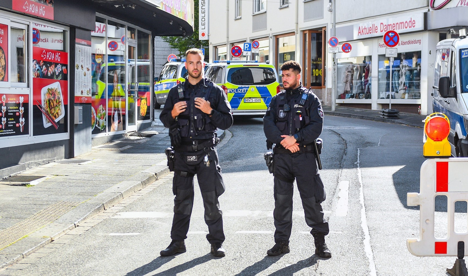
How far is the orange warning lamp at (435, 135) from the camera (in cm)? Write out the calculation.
Opposite edges: (437, 112), (437, 157)
Actual span ≈ 31.7 cm
Apparent span = 157 - 112 = 45 px
Focal length ≈ 580 px
Distance from the camera = focal length * actual span / apparent span = 580 * 31.7 / 45 = 408.6 cm
